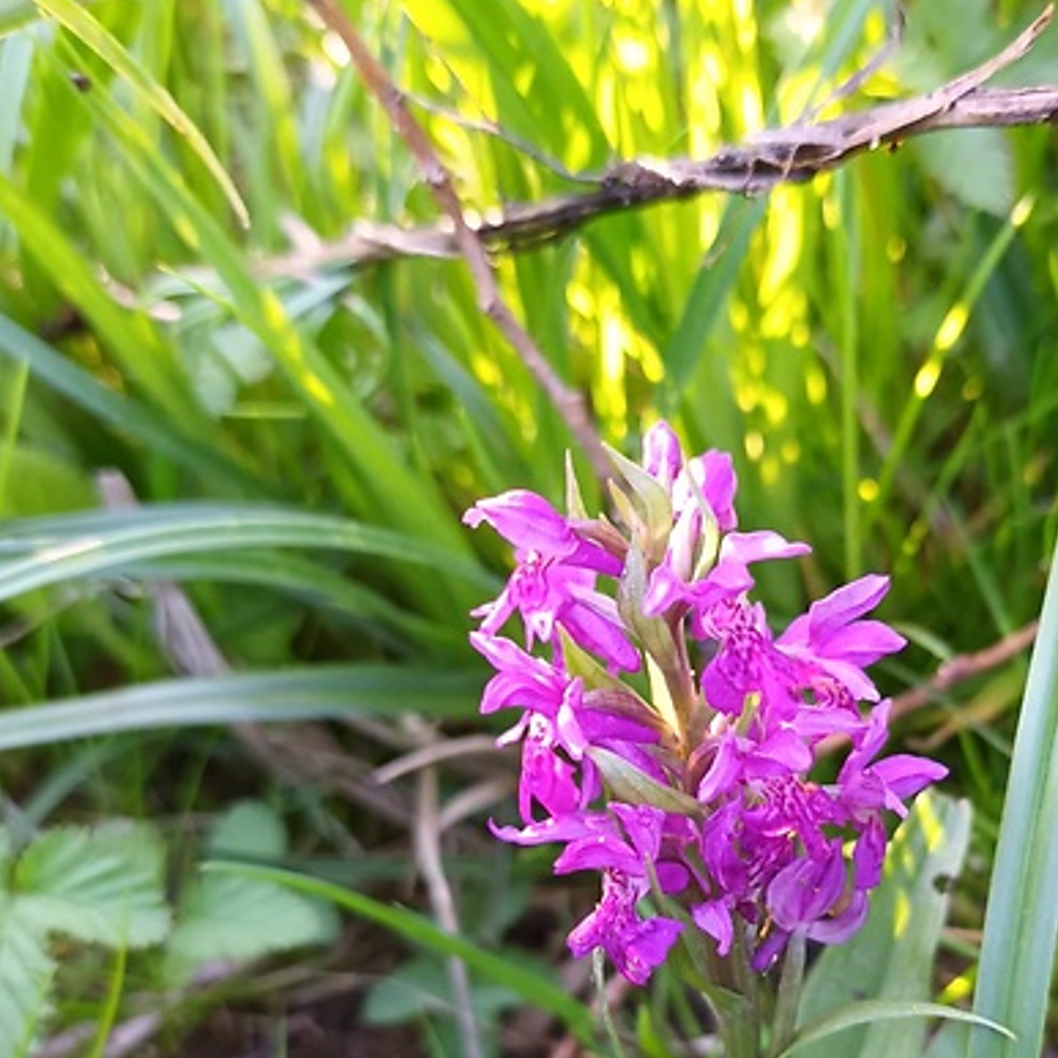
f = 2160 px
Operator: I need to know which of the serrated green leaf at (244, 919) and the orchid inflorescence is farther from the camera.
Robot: serrated green leaf
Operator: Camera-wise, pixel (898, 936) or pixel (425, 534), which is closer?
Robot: pixel (898, 936)
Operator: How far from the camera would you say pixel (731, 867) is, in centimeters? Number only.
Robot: 24.3
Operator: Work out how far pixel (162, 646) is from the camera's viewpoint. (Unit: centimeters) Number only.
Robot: 37.6
